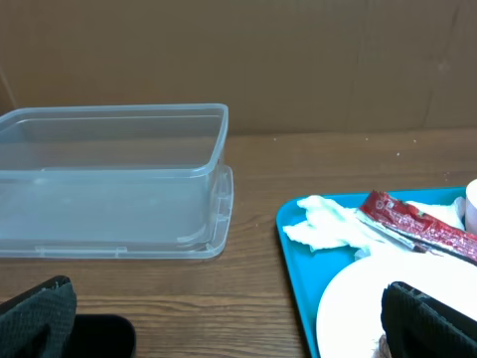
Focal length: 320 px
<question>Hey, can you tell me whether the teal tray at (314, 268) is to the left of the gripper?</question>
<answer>no</answer>
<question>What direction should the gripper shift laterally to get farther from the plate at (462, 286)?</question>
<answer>left</answer>
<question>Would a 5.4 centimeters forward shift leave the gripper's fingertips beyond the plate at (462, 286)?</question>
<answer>no</answer>
